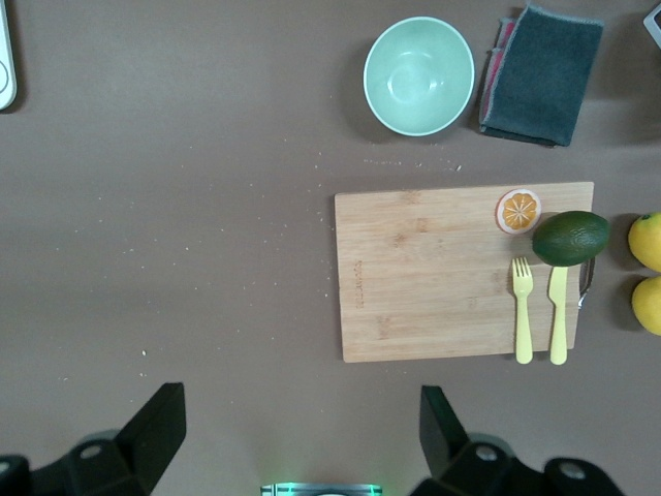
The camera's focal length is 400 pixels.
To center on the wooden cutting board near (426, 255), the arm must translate right.
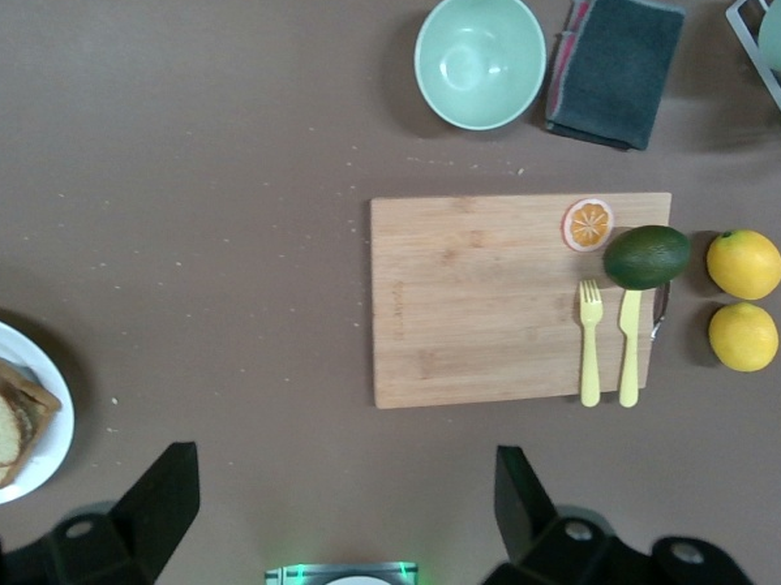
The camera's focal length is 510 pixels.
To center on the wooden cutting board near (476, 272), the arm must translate right.
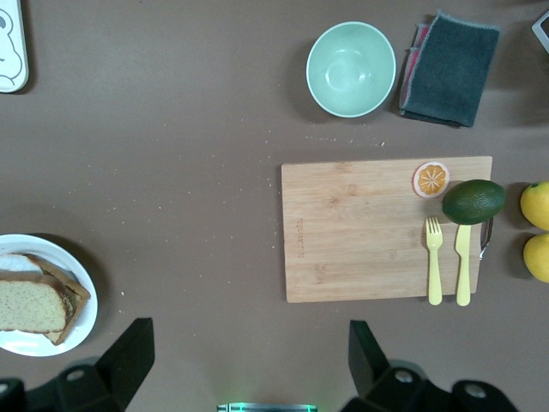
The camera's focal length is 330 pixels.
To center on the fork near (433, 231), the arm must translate right.
